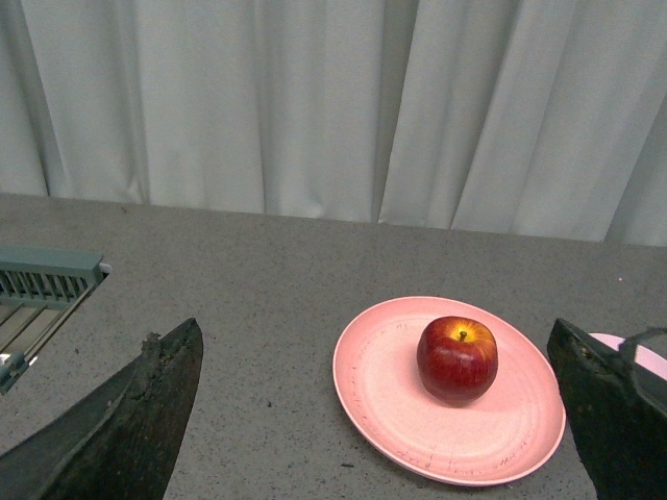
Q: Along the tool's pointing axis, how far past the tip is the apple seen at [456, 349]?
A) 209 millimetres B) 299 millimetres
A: A
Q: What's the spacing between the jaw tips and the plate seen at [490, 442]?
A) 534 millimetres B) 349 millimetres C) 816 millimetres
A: B
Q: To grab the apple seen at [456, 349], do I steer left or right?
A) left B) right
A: B
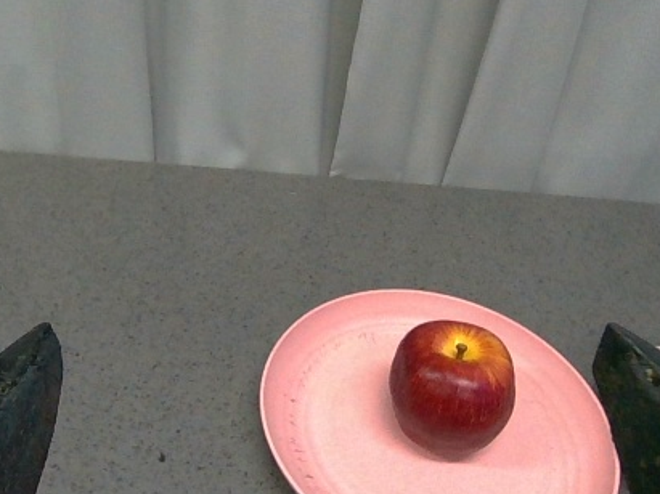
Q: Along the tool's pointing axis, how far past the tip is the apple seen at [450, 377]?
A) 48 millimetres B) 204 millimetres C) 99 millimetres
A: B
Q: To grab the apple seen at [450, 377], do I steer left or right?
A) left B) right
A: B
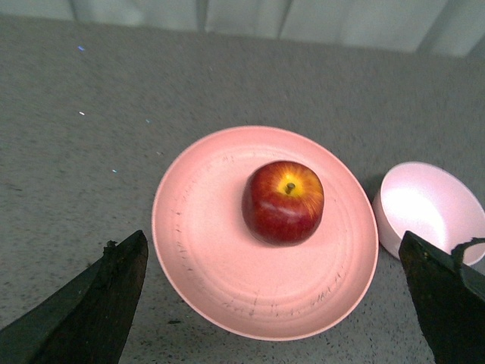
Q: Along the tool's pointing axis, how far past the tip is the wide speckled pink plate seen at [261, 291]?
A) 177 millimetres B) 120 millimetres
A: B
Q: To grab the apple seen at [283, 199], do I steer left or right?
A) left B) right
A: B
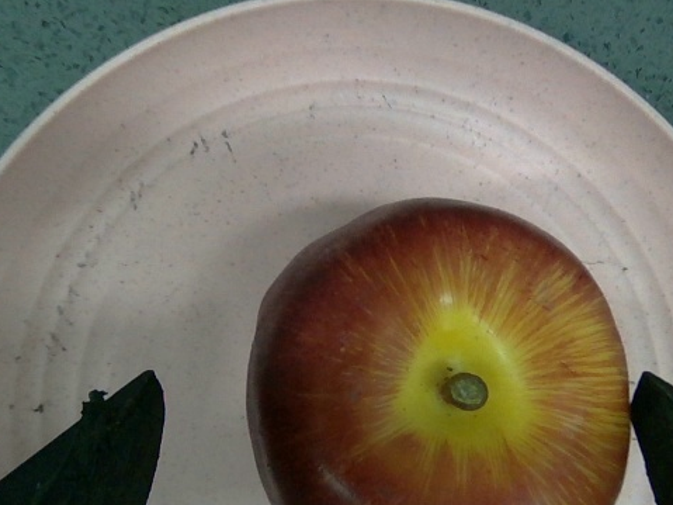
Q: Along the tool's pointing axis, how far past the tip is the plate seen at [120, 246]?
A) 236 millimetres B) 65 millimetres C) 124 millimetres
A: B
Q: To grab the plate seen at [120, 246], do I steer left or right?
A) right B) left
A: B
